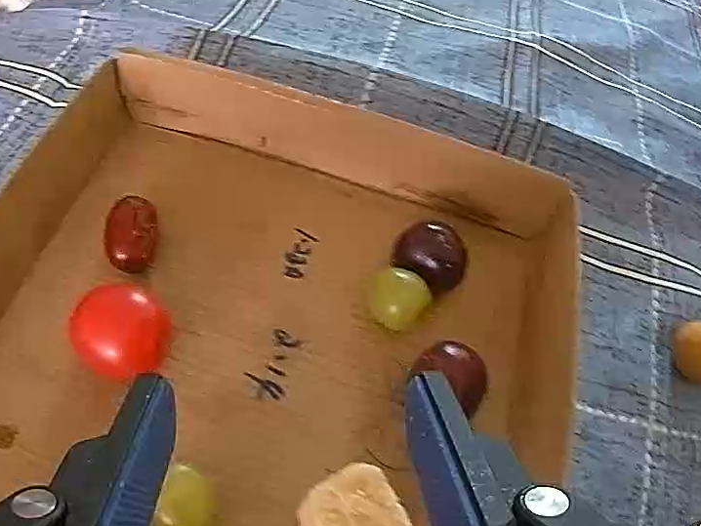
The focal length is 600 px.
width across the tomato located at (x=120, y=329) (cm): 3.3
